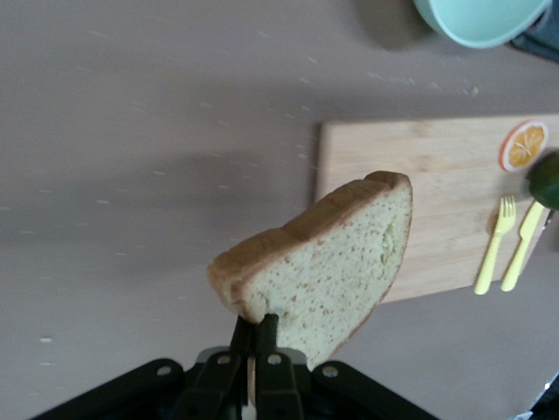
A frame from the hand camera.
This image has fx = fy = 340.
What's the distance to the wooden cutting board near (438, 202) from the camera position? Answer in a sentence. The distance from the camera to the wooden cutting board near (438, 202) is 0.377 m.
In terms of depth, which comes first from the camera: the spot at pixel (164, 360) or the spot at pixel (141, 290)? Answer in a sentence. Of the spot at pixel (164, 360) and the spot at pixel (141, 290), the camera is closer to the spot at pixel (164, 360).
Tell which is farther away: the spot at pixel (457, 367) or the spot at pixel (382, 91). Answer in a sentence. For the spot at pixel (457, 367) versus the spot at pixel (382, 91), the deeper object is the spot at pixel (457, 367).
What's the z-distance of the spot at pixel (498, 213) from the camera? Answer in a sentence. The camera is separated from the spot at pixel (498, 213) by 0.409 m.
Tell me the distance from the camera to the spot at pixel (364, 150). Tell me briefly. The depth of the spot at pixel (364, 150) is 0.320 m.
